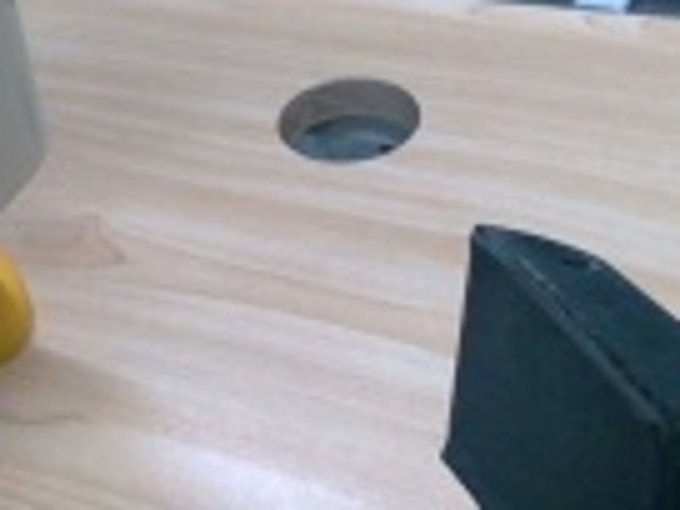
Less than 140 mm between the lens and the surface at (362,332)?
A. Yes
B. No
B
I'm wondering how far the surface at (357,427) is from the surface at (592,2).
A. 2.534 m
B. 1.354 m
B
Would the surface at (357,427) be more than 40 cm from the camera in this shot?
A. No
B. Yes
A
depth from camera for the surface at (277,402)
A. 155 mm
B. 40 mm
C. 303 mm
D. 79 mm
C
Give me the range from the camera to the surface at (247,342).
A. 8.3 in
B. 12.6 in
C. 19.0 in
B
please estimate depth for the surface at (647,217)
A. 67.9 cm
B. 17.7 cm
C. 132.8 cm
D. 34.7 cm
D
